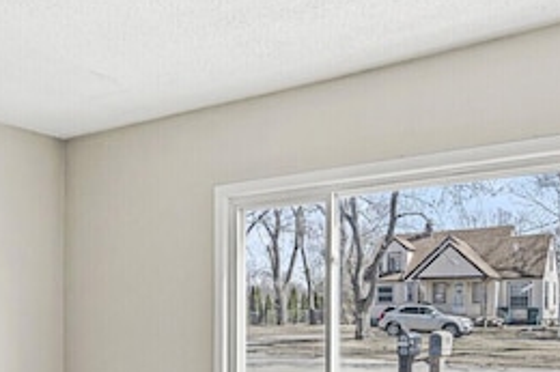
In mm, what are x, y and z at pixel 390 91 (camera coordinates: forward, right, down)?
(3367, 516, -427)

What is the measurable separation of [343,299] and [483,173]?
36.8 inches

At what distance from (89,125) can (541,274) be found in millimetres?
2804

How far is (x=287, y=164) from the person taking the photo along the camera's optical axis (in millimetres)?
3662

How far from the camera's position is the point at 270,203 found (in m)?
3.76

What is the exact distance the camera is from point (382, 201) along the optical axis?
3424mm

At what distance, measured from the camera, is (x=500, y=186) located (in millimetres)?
3102

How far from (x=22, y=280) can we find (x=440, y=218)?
263cm

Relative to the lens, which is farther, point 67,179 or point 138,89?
point 67,179

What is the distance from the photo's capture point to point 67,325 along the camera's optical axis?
14.6 feet

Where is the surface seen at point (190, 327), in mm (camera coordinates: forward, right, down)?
(3863, -522, 828)

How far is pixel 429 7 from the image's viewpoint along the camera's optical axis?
2794mm

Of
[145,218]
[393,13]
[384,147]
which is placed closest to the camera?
[393,13]

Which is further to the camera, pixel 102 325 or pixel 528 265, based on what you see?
pixel 102 325

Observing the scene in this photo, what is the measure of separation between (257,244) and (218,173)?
46cm

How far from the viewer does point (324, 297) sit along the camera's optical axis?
354cm

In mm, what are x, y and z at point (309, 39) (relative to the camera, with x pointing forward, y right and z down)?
(3072, 117, -608)

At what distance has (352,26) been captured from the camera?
2954mm

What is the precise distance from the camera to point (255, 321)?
3756 mm

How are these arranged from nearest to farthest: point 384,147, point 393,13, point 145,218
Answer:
point 393,13 → point 384,147 → point 145,218

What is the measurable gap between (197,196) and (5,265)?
132 centimetres

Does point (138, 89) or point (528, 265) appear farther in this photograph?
point (138, 89)

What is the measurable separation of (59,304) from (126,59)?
1.98 m
